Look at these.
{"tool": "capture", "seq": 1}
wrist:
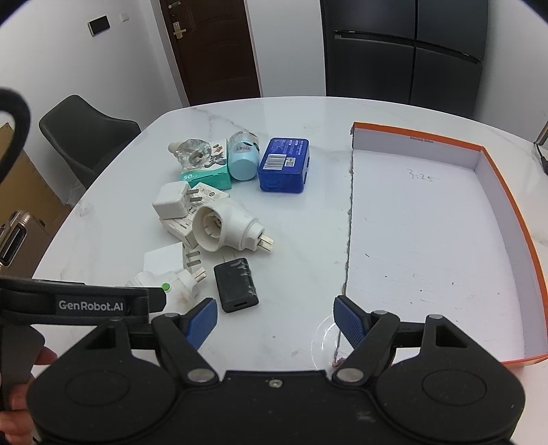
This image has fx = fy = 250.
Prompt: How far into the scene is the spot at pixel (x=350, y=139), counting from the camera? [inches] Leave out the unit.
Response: 15.8

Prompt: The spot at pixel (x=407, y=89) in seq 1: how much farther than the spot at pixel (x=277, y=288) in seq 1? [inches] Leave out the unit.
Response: 30.4

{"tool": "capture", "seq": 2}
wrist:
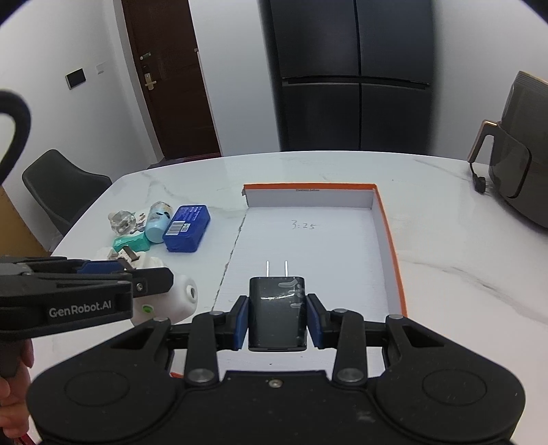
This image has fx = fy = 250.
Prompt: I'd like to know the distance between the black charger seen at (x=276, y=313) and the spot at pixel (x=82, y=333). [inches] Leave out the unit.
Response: 14.6

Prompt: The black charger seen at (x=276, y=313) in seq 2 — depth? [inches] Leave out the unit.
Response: 5.1

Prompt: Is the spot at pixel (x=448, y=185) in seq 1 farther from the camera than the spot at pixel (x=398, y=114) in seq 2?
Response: nope

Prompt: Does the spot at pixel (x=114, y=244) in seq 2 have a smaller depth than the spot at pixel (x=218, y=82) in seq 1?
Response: yep

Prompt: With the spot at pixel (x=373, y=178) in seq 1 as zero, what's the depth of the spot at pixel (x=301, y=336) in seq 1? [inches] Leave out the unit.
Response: -4.5

